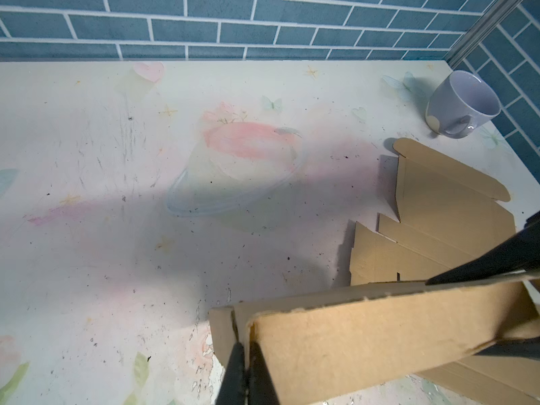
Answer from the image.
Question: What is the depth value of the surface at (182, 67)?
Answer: 43.8 centimetres

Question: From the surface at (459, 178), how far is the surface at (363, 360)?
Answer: 54.0 centimetres

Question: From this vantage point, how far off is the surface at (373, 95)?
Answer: 57.3 centimetres

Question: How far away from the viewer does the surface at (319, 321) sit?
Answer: 10.7 centimetres

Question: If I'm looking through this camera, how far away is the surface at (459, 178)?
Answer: 51.8 centimetres

